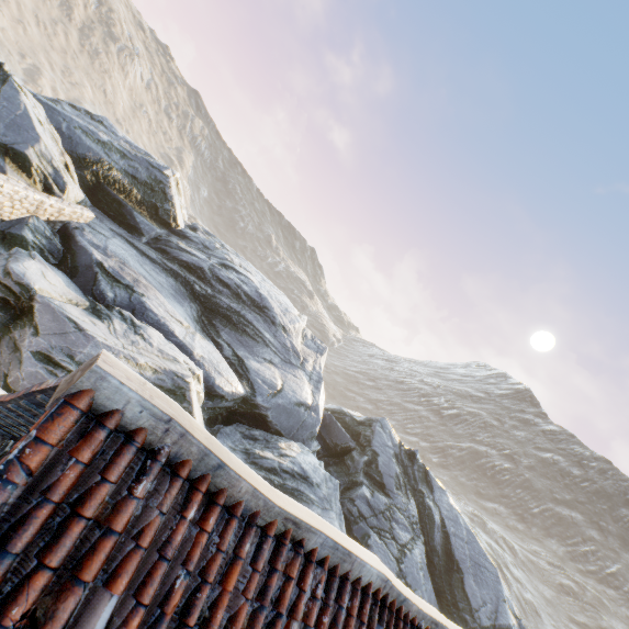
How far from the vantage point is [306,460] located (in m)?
16.0

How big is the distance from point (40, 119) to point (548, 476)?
101226mm

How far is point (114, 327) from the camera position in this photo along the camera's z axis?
10072 millimetres

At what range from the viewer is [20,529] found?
155 cm

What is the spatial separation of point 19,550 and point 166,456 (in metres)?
0.74

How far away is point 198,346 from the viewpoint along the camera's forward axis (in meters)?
14.1

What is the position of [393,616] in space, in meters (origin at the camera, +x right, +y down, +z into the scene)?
(0.80, 3.08, 3.54)

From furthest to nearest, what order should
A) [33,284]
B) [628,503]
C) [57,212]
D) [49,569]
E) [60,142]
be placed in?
[628,503] > [60,142] > [57,212] > [33,284] > [49,569]

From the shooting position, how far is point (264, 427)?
53.2 feet

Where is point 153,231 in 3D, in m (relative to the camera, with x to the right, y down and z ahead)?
(-8.45, -4.34, 18.37)

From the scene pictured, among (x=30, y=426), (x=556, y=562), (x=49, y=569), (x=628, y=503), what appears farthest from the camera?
(x=628, y=503)

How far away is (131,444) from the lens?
198 centimetres

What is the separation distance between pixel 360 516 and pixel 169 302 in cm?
1322

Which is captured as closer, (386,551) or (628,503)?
(386,551)

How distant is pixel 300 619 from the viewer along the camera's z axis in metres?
2.70

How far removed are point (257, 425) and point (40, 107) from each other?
16.2 m

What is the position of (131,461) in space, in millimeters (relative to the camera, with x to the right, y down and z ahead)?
(-1050, 844, 1988)

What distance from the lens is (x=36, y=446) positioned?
1.65 meters

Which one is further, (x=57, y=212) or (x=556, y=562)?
(x=556, y=562)

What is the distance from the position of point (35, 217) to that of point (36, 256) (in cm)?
245

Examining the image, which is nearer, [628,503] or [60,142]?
[60,142]

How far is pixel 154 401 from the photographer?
6.81 ft

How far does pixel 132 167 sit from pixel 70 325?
43.7 feet
